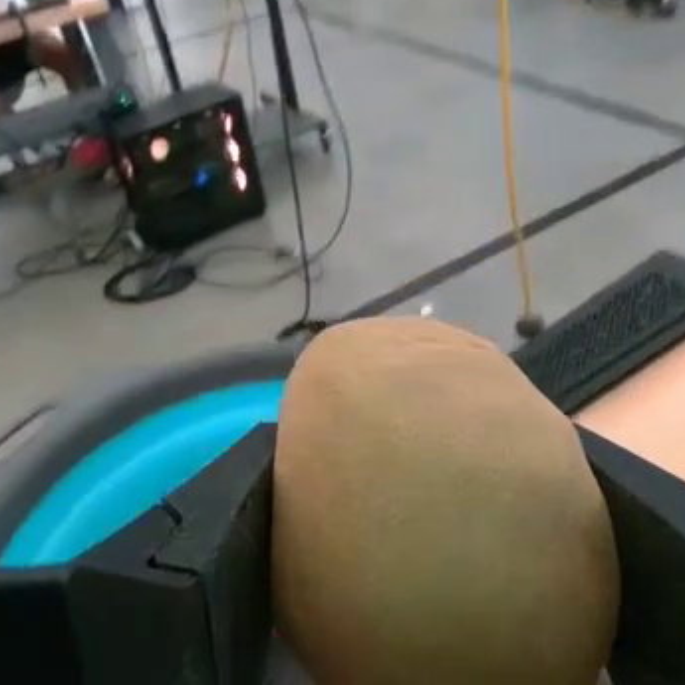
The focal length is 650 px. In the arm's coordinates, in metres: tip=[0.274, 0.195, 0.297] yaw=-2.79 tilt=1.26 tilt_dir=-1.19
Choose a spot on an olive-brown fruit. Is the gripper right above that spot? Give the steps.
Olive-brown fruit: pixel (437, 497)
Where the gripper would land: (422, 445)
Error right in the picture ≈ 0.001 m
Error up in the picture ≈ -0.027 m
Picture right, in the arm's axes = (cos(yaw), sin(yaw)) = (cos(-2.79), sin(-2.79)) = (-0.939, -0.344)
Picture up, in the arm's axes = (-sin(yaw), cos(yaw)) = (0.344, -0.939)
Move = error right × picture right + error up × picture up = 0.001 × (-0.939, -0.344) + (-0.027) × (0.344, -0.939) = (-0.010, 0.025) m
Goal = tip + move = (0.274, 0.195) + (-0.010, 0.025) = (0.264, 0.220) m
Distance to move = √((-0.010)² + 0.025²) = 0.027 m
Lined up (within 0.02 m)? 0.027 ≥ 0.02, so no
